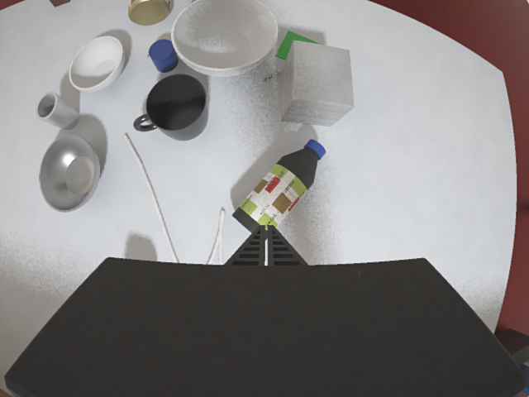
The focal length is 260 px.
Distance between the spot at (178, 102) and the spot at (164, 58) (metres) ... 0.075
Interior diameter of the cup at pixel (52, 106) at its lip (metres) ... 0.038
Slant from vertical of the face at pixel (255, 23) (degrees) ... 33
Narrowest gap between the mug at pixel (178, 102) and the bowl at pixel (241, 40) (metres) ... 0.015
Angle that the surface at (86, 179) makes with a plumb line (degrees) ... 89
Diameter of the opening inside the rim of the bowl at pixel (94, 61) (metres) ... 0.097
